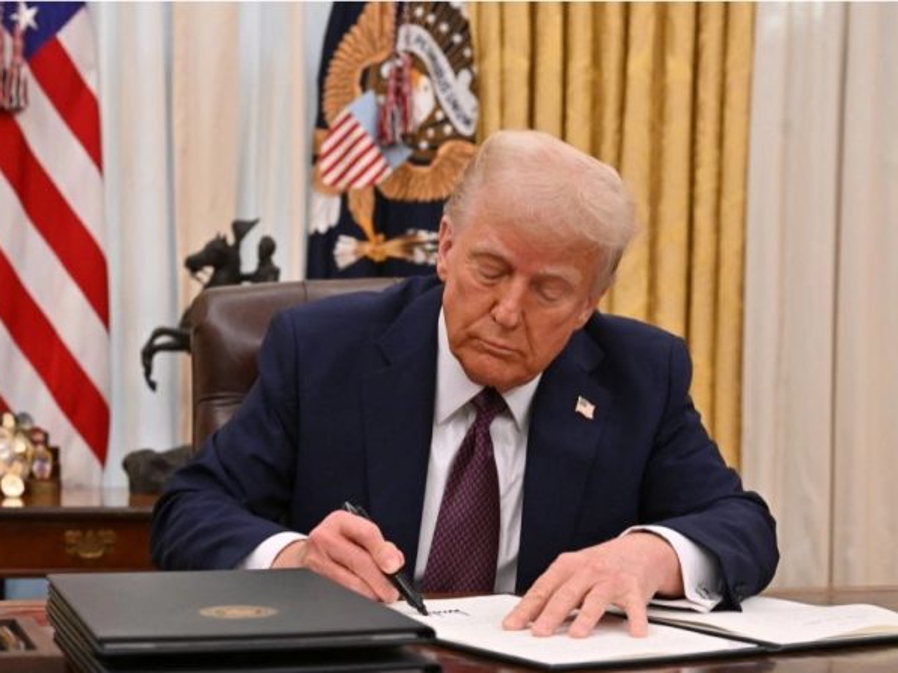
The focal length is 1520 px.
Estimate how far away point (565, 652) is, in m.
1.604
